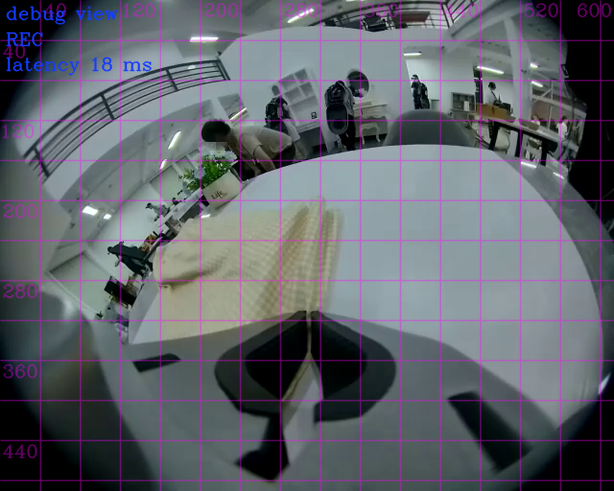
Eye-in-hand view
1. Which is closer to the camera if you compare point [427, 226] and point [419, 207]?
point [427, 226]
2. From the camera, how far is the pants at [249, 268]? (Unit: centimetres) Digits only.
14.8
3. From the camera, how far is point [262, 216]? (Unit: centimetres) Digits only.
21.5
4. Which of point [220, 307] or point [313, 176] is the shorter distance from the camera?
point [220, 307]
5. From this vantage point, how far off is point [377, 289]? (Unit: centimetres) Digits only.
11.5
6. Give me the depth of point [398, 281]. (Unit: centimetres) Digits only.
11.1
